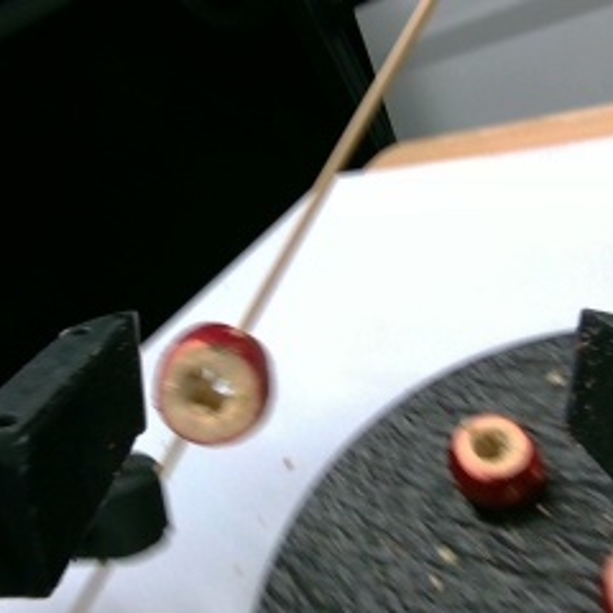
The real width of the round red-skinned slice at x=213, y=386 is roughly 1.1 inches.
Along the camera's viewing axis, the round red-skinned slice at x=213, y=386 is 5.2 inches out.
